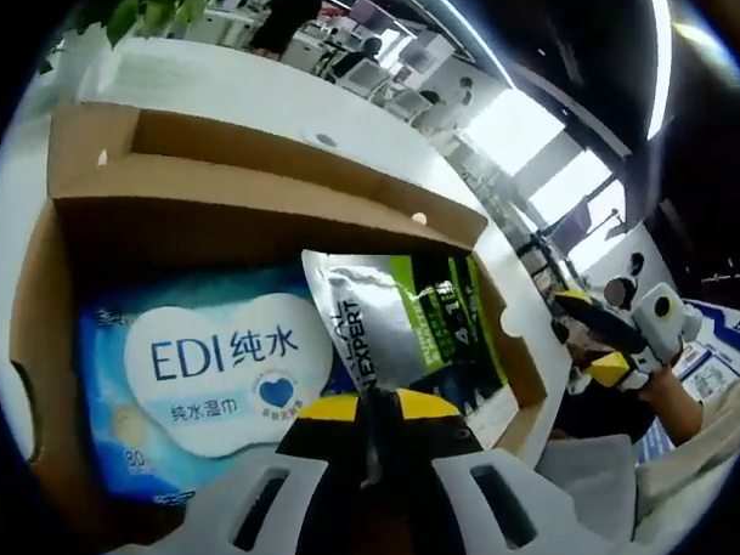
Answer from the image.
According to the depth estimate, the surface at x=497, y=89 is 13.1 feet from the camera.
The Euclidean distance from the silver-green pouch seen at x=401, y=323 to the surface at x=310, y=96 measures 2.0 feet.
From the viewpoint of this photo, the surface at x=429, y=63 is 8.8 feet away.
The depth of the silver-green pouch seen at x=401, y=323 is 0.5 feet.
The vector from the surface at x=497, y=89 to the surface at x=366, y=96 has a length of 13.1 feet.
